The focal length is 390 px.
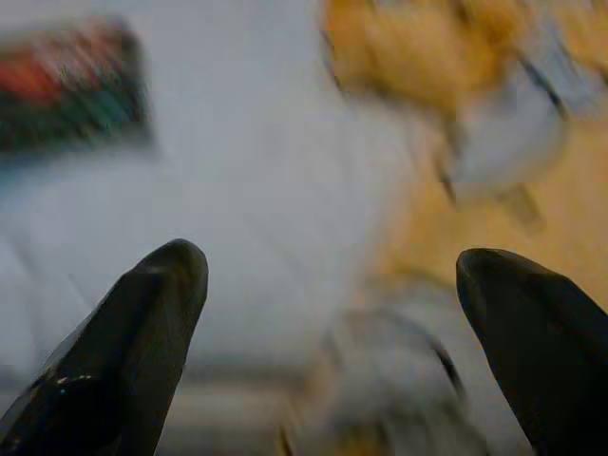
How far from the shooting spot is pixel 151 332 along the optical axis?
0.068 metres

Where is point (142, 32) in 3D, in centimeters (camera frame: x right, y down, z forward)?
(-16.7, -20.2, 40.2)

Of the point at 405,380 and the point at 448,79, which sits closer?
the point at 405,380

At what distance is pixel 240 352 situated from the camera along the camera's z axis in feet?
0.738

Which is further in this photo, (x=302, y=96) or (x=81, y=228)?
(x=302, y=96)

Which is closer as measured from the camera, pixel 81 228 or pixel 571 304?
pixel 571 304

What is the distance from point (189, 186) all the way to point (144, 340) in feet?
0.706

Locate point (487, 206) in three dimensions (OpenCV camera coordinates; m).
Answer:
(0.110, -0.011, 0.227)

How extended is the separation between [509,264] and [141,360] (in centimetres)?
7.7

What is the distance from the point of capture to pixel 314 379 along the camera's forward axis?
0.721 feet

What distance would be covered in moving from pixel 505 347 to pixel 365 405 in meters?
0.147

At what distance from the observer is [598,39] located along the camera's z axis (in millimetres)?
251

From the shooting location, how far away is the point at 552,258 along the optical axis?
0.216 metres

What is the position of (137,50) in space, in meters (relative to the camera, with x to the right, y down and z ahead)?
(-0.161, -0.171, 0.376)

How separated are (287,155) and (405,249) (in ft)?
0.369

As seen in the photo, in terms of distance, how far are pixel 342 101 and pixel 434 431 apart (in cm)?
24.4

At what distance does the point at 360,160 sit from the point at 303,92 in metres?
0.095

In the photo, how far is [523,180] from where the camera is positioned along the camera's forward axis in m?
0.232

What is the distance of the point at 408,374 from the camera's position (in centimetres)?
20.6

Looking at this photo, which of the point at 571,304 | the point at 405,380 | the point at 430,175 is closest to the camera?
the point at 571,304

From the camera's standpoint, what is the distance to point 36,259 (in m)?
0.240

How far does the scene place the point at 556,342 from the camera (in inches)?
2.63

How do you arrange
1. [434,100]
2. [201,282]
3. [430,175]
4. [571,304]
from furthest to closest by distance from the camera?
1. [434,100]
2. [430,175]
3. [201,282]
4. [571,304]
